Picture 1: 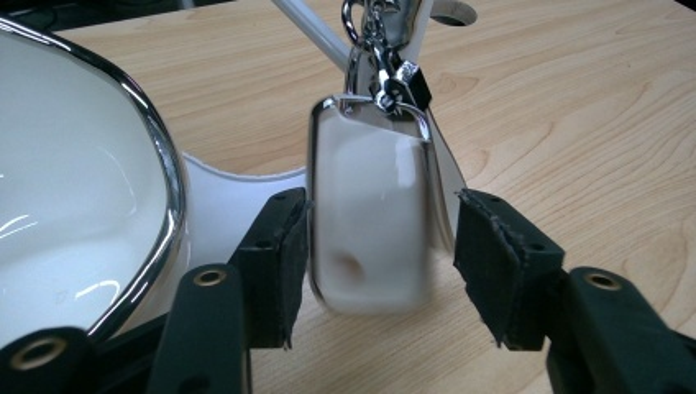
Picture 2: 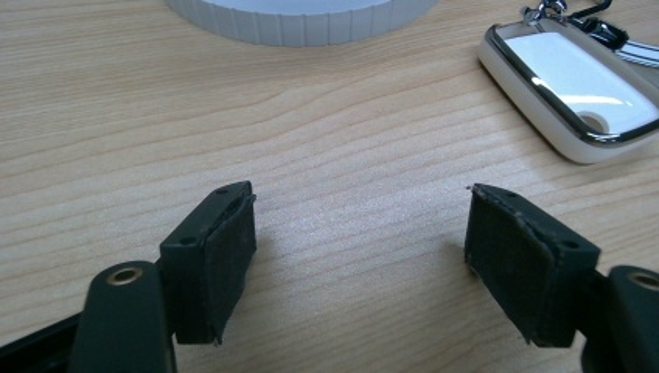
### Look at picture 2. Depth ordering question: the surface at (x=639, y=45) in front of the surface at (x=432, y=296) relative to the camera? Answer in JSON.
{"result": false}

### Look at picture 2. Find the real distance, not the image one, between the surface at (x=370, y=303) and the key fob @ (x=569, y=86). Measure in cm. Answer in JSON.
{"result_cm": 10.5}

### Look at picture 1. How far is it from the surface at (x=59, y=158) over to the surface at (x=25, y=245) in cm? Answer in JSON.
{"result_cm": 3.9}

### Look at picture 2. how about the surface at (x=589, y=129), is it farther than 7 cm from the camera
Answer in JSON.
{"result": true}

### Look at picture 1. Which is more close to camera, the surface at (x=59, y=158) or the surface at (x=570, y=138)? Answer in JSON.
{"result": "surface at (x=59, y=158)"}

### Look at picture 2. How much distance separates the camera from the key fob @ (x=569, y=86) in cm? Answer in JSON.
{"result_cm": 12.1}

